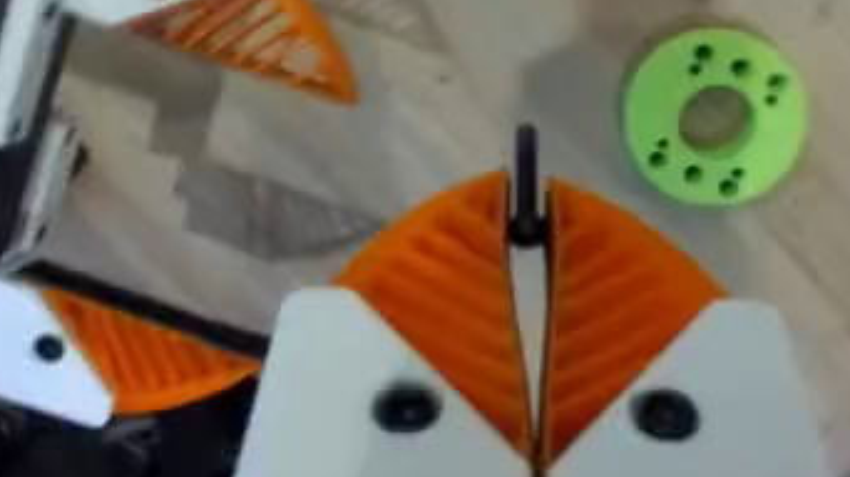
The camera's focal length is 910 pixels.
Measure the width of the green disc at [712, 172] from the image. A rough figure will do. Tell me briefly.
Probably around 3 inches.
